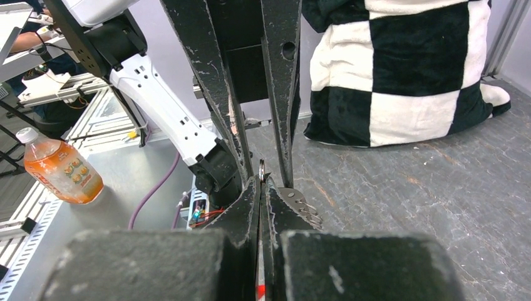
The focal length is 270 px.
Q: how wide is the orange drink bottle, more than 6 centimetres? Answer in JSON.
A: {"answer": true}
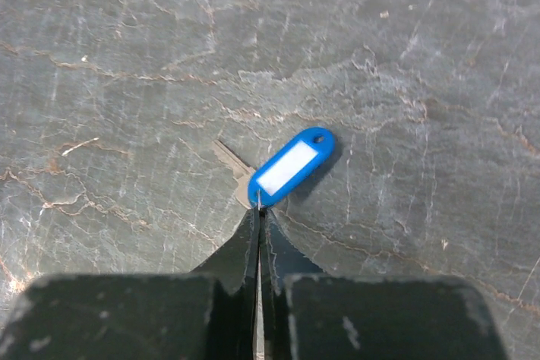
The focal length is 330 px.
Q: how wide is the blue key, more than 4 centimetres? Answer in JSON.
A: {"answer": false}
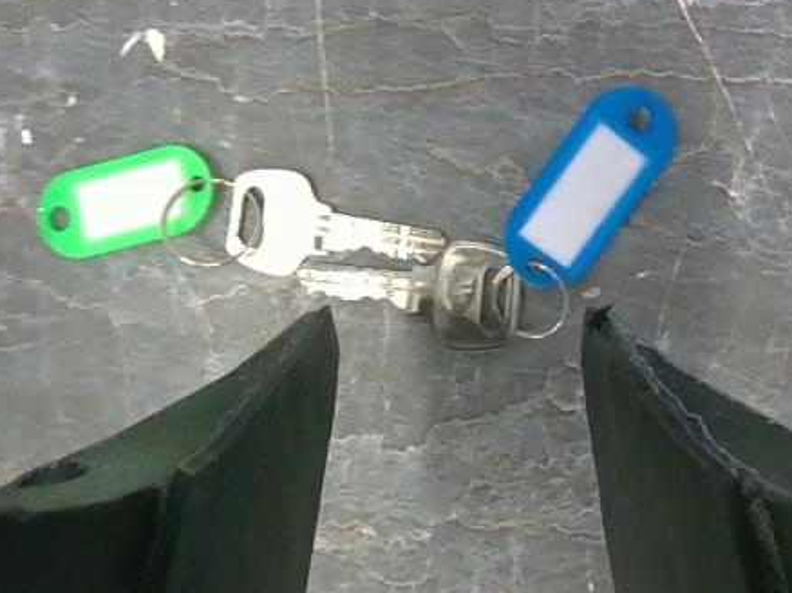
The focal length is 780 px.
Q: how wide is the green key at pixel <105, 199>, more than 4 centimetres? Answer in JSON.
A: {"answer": false}
